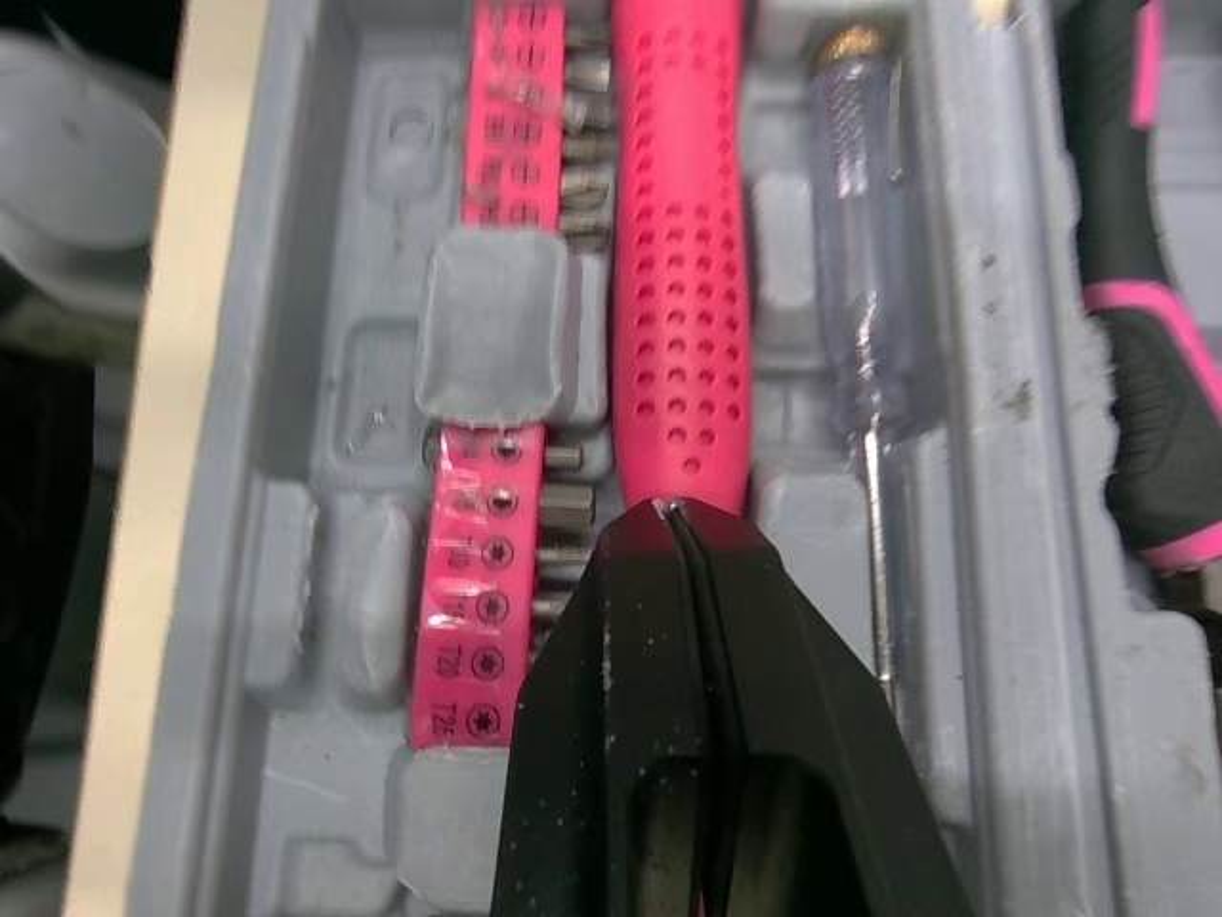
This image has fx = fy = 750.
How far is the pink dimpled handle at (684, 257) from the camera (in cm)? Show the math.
Real size ≈ 2.0 cm
Edge pixels: (615, 257), (745, 257)
Size in pixels = 745 − 615 = 130 px
Depth = focal length × real size / size in pixels = 750 × 2.0 / 130 = 11.5 cm
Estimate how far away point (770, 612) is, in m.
0.068
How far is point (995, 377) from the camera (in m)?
0.105
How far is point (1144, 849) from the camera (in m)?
0.094
